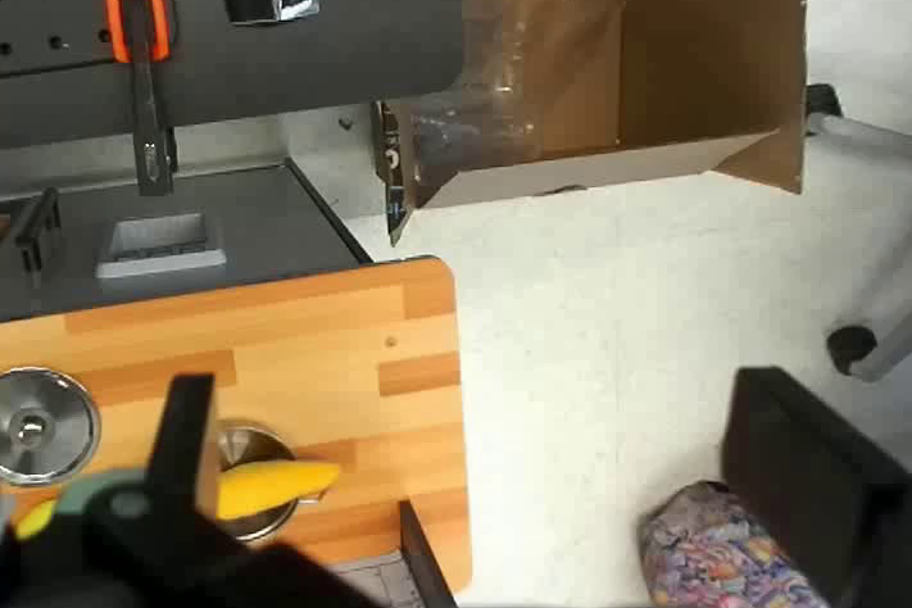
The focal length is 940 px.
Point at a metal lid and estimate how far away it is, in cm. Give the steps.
Position in the image: (30, 416)
Edge pixels: (32, 368), (32, 485)
Span in pixels = 485 - 368 = 117 px
Actual span ~ 9.1 cm
Distance = focal length * actual span / span in pixels = 940 * 9.1 / 117 = 73.1 cm
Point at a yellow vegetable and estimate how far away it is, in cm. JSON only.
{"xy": [270, 482], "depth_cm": 69.1}
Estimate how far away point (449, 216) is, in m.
1.297
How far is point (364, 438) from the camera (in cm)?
74.6
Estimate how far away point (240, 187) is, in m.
1.080
